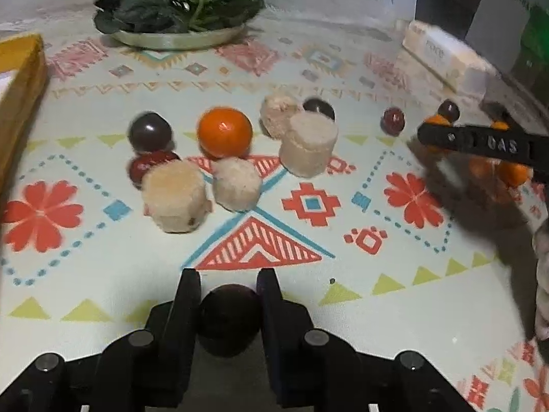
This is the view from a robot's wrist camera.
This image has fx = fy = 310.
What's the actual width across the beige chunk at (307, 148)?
That'd be about 1.2 in.

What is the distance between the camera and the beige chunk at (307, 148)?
About 7.1 in.

